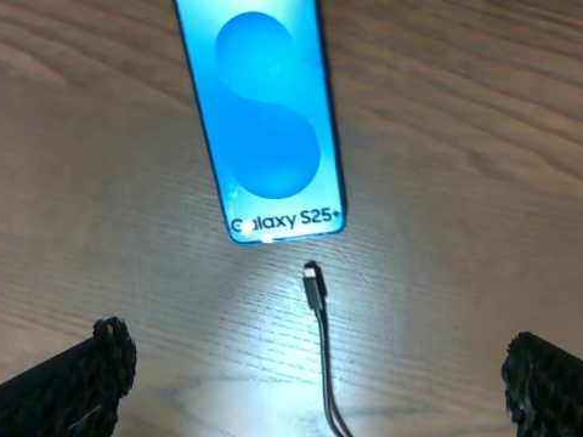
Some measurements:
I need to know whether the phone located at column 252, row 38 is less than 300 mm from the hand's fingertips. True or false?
true
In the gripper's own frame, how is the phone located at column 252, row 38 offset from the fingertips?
left 35 mm / up 66 mm / forward 157 mm
